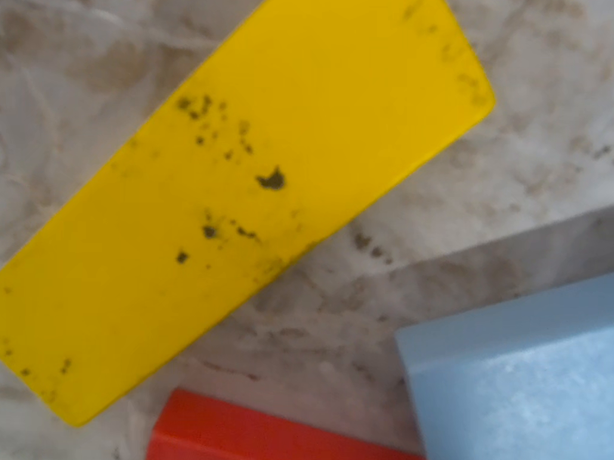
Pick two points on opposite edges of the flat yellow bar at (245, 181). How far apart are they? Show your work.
Actual size: about 3.0 cm
Endpoints: (165, 101), (312, 248)
Size in the image = sqrt((312 - 165)^2 + (248 - 101)^2) = 208 px
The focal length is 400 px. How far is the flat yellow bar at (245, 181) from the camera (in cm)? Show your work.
Distance = focal length * actual size / size in the image = 400 * 3.0 / 208 = 5.8 cm
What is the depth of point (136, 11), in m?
0.07
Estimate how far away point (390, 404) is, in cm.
9.0
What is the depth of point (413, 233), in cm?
7.7
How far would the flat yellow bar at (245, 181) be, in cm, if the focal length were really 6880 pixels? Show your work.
Distance = focal length * actual size / size in the image = 6880 * 3.0 / 208 = 99.2 cm
